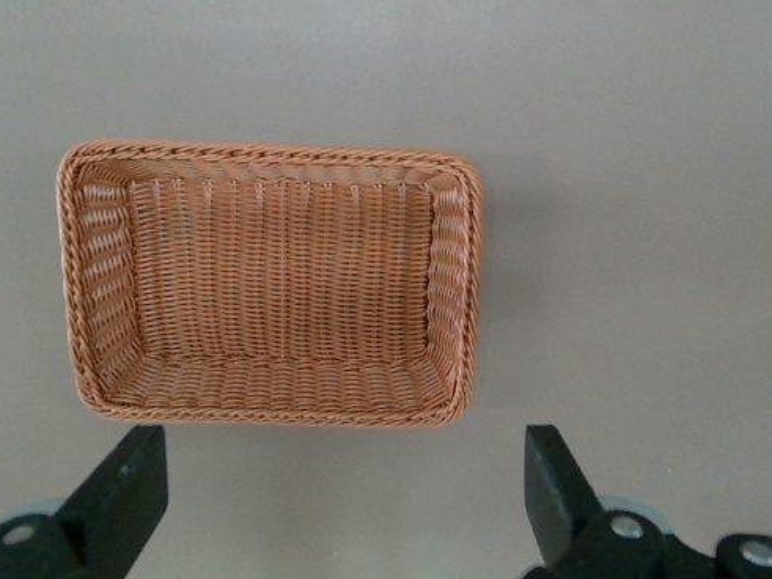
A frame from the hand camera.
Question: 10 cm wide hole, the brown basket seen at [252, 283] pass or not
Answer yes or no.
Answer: No.

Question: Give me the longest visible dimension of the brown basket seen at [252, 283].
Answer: Approx. 34.1 cm.

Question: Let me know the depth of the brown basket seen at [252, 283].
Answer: Approx. 56.3 cm.

